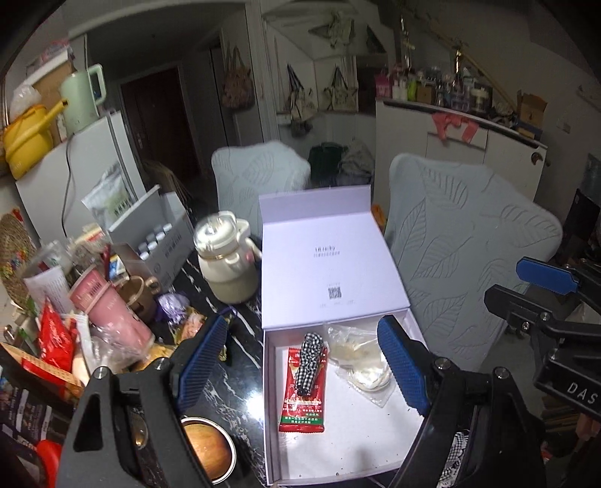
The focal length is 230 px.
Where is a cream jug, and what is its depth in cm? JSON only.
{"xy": [227, 258], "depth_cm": 35.7}
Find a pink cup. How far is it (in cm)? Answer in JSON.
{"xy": [112, 311], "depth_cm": 27.6}
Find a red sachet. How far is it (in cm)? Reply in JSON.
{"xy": [304, 401], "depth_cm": 26.6}
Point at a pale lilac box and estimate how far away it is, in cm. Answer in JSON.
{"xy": [269, 413], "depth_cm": 23.9}
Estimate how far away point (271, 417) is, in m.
0.240
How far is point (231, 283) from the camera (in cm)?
38.0
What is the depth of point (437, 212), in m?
0.447
